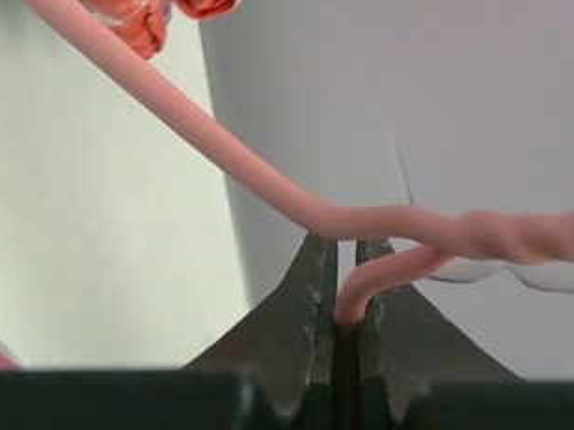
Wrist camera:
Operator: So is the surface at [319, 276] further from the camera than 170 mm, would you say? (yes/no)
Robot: no
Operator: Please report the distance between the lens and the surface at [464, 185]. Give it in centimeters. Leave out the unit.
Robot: 68.3
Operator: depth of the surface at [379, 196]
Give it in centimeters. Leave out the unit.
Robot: 73.1
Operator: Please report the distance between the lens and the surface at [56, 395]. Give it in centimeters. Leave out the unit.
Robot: 3.6
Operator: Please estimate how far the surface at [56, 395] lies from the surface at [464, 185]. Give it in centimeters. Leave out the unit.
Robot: 67.4
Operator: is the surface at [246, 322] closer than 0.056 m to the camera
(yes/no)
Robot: no
